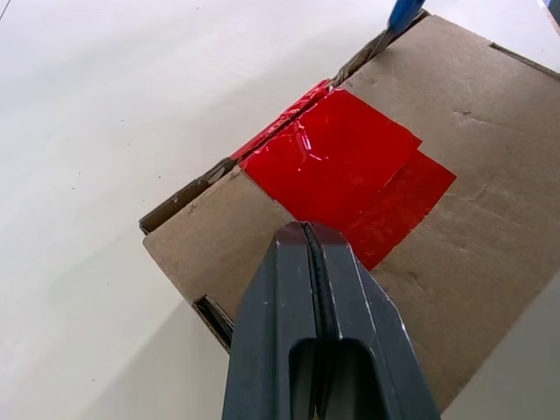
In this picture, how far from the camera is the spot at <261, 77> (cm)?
roughly 19.7 cm

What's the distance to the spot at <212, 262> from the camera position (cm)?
roughly 10.0 cm

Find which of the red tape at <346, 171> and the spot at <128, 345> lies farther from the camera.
the spot at <128, 345>

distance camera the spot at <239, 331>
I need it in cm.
roughly 6.1 cm

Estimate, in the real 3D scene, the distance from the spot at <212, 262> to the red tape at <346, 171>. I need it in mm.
roughly 53 mm

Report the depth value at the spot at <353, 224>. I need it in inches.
roughly 4.2 in

